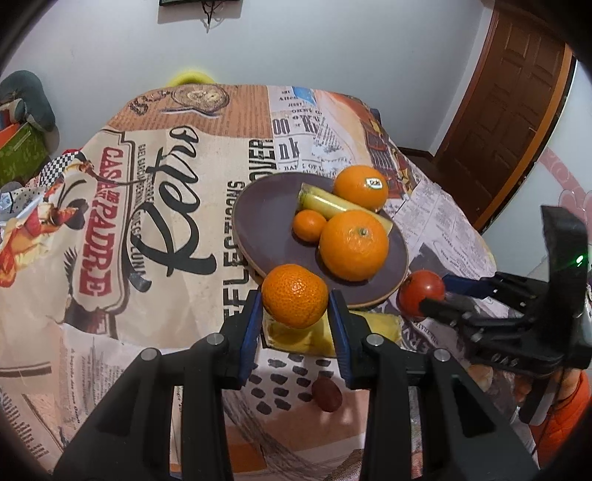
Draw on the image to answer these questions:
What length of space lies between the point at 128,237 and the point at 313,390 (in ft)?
0.719

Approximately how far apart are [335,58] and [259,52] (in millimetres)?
443

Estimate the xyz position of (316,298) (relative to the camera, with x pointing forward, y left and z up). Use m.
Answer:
(0.110, -0.010, -0.029)

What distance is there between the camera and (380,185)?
0.800ft

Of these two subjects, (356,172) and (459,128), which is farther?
(459,128)

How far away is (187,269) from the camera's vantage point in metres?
0.184

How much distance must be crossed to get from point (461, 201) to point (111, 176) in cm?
222.6

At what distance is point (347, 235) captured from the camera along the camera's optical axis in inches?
7.22

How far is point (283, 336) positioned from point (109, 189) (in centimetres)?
28.4

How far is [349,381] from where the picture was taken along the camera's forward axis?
66 millimetres

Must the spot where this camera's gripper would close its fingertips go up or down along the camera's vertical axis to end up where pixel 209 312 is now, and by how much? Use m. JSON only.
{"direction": "down", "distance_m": 0.025}

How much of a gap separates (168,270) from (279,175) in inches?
6.84

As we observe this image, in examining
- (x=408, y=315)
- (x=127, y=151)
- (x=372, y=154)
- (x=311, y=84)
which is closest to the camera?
(x=408, y=315)

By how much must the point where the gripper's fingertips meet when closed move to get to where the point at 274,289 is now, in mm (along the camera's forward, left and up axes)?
(-21, 11, 9)

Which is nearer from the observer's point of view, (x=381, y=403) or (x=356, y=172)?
(x=381, y=403)

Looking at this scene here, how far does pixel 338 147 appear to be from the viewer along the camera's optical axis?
371mm

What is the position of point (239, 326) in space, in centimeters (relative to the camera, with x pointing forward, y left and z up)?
(8.6, 2.3, -3.6)

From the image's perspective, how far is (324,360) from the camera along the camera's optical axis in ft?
0.523

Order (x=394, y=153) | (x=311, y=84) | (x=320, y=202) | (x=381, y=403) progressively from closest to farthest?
(x=381, y=403) < (x=320, y=202) < (x=394, y=153) < (x=311, y=84)

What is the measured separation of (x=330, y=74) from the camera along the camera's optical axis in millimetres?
1097

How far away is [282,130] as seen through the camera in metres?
0.387

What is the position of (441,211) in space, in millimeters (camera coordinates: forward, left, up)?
(329, -246, 47)

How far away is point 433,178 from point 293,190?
74.93 inches

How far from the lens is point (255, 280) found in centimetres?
19.5

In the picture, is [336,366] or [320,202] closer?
[336,366]

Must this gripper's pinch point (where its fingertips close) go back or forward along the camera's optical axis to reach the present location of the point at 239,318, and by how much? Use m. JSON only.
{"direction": "back", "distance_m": 0.039}

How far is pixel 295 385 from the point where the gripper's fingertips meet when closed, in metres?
0.075
